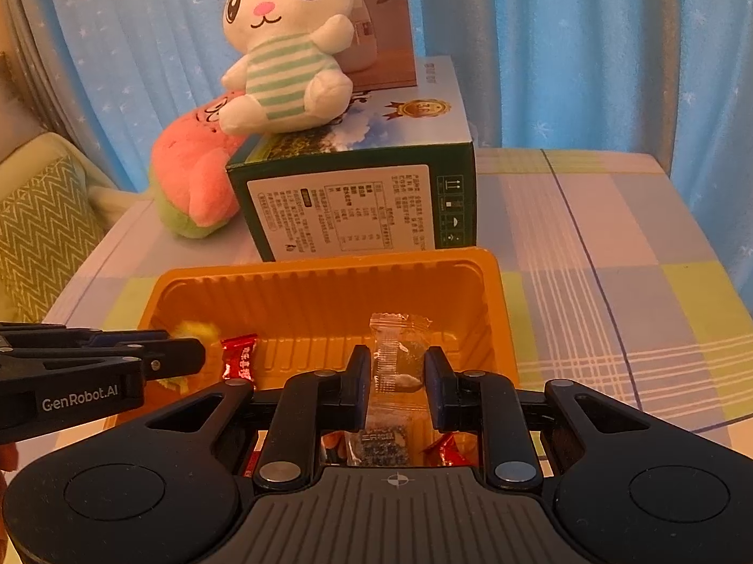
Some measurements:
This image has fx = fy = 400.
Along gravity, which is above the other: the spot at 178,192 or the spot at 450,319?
the spot at 178,192
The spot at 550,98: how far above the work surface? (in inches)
around 1.2 inches
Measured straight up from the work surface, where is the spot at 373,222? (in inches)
around 2.3 inches
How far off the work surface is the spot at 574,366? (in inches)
around 0.0 inches
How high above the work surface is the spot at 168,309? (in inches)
around 2.2 inches
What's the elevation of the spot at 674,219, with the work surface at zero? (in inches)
around 0.0 inches
